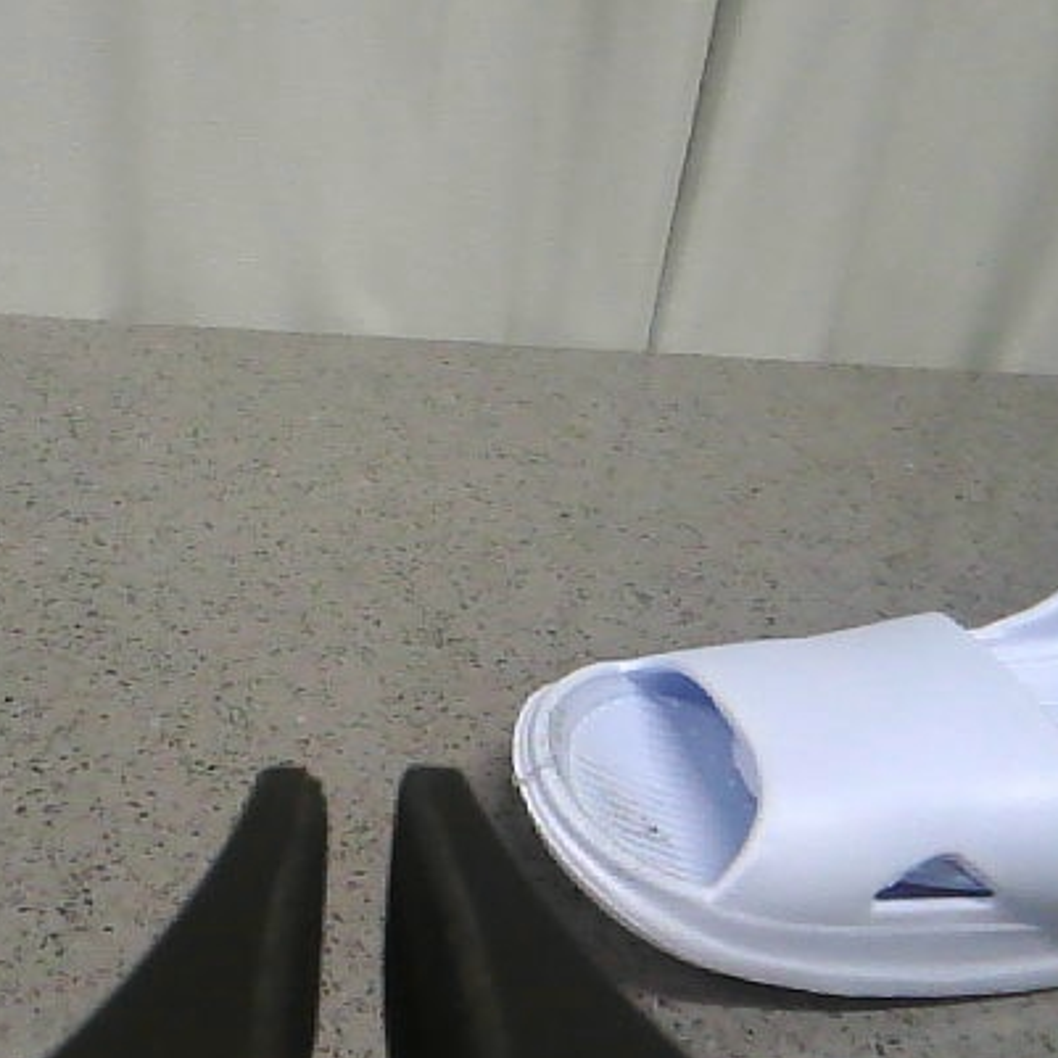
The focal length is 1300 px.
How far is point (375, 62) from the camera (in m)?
0.544
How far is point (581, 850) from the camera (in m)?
0.285
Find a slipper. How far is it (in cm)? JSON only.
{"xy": [924, 806], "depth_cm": 28.7}
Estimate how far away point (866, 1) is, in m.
0.545
